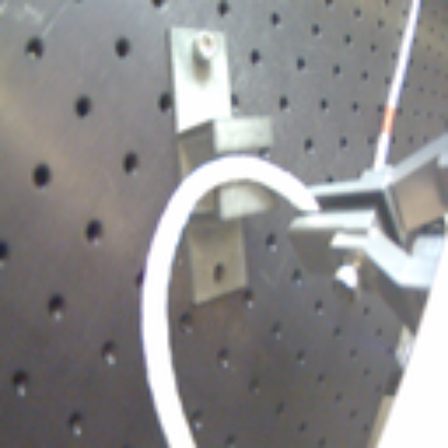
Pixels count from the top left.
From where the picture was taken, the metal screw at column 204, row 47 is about 15 cm away.
